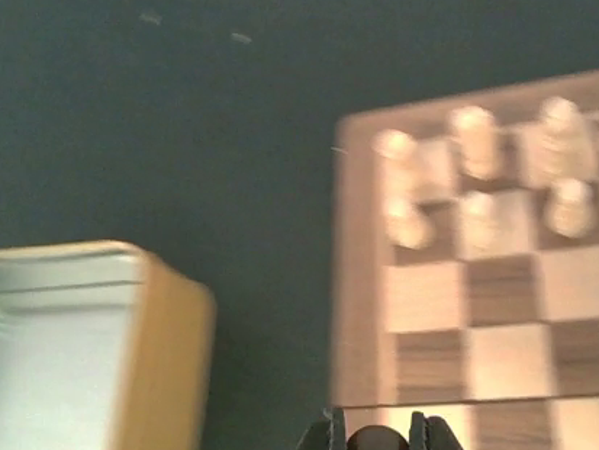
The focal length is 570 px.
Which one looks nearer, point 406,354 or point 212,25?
point 406,354

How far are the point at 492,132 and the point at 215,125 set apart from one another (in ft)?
0.615

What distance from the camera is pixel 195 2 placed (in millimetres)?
416

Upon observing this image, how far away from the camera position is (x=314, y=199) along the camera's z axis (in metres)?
0.305

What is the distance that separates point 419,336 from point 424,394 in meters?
0.023

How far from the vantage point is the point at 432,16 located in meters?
0.329

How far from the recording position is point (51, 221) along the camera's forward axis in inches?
14.74

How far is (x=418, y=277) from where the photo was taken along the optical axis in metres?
0.237

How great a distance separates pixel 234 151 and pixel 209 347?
4.58 inches

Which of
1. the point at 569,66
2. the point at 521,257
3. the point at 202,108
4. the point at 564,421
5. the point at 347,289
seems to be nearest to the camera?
the point at 564,421

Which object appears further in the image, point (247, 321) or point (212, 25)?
point (212, 25)

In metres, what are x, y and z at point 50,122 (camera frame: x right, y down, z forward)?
(-0.173, -0.071, 0.418)

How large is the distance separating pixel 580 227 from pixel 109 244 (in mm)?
205

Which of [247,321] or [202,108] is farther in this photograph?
[202,108]

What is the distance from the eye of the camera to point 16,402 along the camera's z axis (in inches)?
12.59

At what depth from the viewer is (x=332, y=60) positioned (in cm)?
34.3

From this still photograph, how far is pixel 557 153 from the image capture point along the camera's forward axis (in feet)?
0.725

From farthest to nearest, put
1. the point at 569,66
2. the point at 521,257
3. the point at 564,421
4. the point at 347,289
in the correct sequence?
the point at 569,66
the point at 347,289
the point at 521,257
the point at 564,421

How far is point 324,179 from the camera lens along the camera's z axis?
12.14 inches

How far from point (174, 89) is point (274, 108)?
80 millimetres

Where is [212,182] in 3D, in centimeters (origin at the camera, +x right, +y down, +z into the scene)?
(-4.9, -2.4, 33.7)

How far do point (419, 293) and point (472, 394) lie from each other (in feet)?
0.152

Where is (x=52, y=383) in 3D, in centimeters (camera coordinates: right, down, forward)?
(-13.2, 8.6, 31.6)
